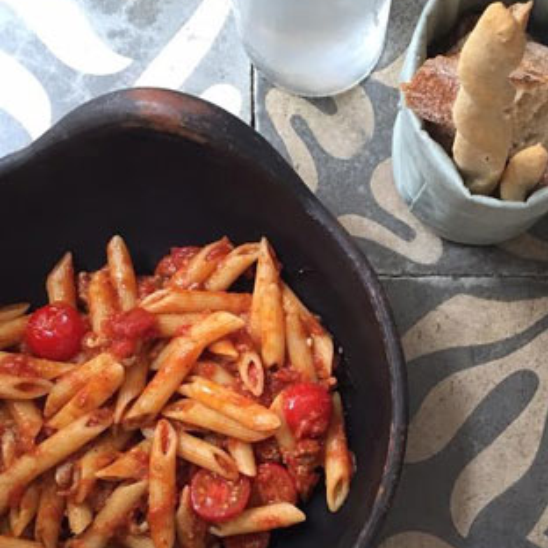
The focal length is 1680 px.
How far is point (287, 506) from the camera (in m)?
0.773
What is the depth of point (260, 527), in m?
0.775
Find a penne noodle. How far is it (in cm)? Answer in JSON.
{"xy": [162, 487], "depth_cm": 76.2}
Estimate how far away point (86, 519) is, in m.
0.772
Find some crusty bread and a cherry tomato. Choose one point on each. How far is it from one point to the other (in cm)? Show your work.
Crusty bread: at (534, 106), depth ≈ 75.2 cm
Cherry tomato: at (218, 496), depth ≈ 77.5 cm
Offset in the image plane ≈ 22.8 cm
Depth offset = 77.5 - 75.2 = 2.3 cm
Distance = sqrt(offset in the image plane^2 + depth offset^2) = sqrt(22.8^2 + 2.3^2) = 22.9 cm
